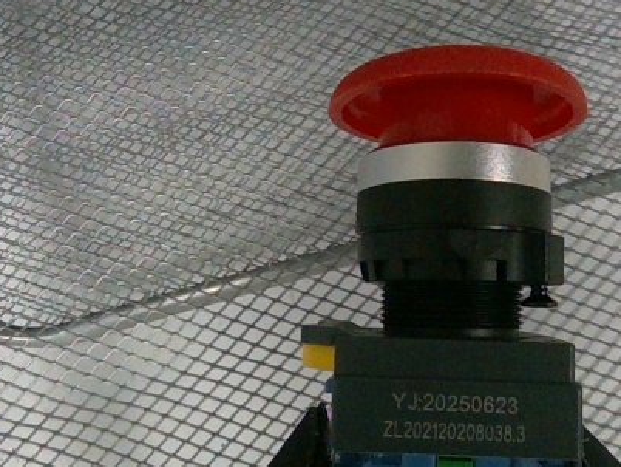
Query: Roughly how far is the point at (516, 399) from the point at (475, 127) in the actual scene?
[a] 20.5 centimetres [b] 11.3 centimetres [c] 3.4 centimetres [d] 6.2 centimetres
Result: [c] 3.4 centimetres
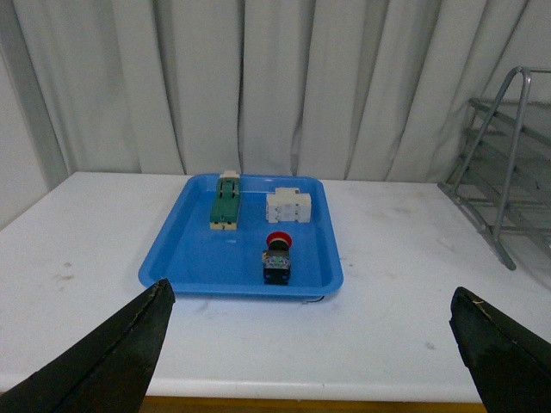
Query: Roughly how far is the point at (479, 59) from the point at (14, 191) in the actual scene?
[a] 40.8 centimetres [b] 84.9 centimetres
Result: [b] 84.9 centimetres
